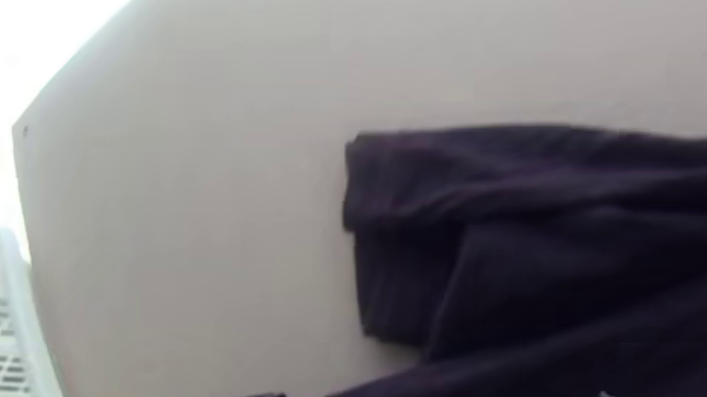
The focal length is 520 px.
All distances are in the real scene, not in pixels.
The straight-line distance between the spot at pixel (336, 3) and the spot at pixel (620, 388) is 26.5 centimeters.
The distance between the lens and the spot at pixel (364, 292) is 23.9 centimeters.
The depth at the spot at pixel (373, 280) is 23.7 centimeters.
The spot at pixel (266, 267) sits 27.3 centimeters from the camera.
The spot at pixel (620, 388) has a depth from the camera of 17.8 centimeters.
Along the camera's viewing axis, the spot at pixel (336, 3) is 31.1 centimeters out.
